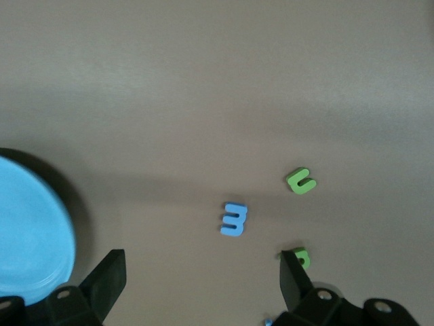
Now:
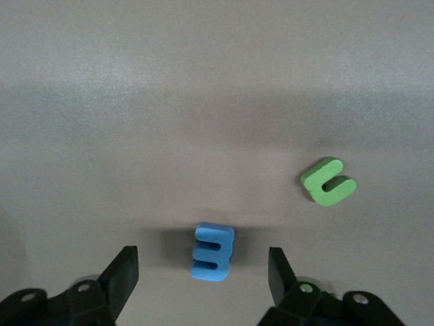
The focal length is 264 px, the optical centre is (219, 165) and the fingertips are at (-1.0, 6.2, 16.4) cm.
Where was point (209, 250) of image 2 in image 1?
[232, 217]
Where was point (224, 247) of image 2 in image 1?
[241, 216]
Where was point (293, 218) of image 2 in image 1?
[281, 201]
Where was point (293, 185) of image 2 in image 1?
[281, 182]
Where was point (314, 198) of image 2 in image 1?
[293, 190]
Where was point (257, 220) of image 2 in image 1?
[260, 201]
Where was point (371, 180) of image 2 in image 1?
[325, 180]
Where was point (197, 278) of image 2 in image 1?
[224, 233]
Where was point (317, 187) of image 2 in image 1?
[295, 183]
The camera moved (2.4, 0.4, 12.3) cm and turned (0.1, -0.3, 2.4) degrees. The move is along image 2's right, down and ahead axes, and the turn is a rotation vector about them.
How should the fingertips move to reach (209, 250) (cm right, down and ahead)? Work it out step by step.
In image 1: (232, 217)
Lens distortion: small
Without the rotation = (232, 217) rotated by (-0.1, 0.3, -2.4) degrees = (236, 217)
Shift in y = 217 - 250 = -33 px
Pixels from centre = 217 - 165 = 52 px
Depth = (focal length · move down - pixels from centre · move ahead) / shift = (264 · 0.4 - 52 · 12.3) / (-33) = (105.6 - 639.6) / (-33) = -534 / (-33) = 16.2 cm
Right of the camera = (x - centre x) · depth / focal length = (209 - 219) · 16.2 / 264 = -0.6 cm
Down from the camera = (y - centre y) · depth / focal length = (250 - 165) · 16.2 / 264 = 5.2 cm
Offset = (right, down, depth) - fingertips = (-0.6, 5.2, 16.2) - (-1.0, 6.2, 16.4) = (0.4, -1.0, -0.2) cm
Between the fingers? maybe
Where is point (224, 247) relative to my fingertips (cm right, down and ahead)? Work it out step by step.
In image 1: (241, 216)
Lens distortion: small
Without the rotation = (241, 216) rotated by (-0.1, 0.3, -2.4) degrees = (245, 216)
Shift in y = 216 - 247 = -31 px
Pixels from centre = 216 - 165 = 51 px
Depth = (focal length · move down - pixels from centre · move ahead) / shift = (264 · 0.4 - 51 · 12.3) / (-31) = (105.6 - 627.3) / (-31) = -521.7 / (-31) = 16.8 cm
Right of the camera = (x - centre x) · depth / focal length = (224 - 219) · 16.8 / 264 = 0.3 cm
Down from the camera = (y - centre y) · depth / focal length = (247 - 165) · 16.8 / 264 = 5.2 cm
Offset = (right, down, depth) - fingertips = (0.3, 5.2, 16.8) - (-1.0, 6.2, 16.4) = (1.3, -1.0, 0.4) cm
Between the fingers? yes
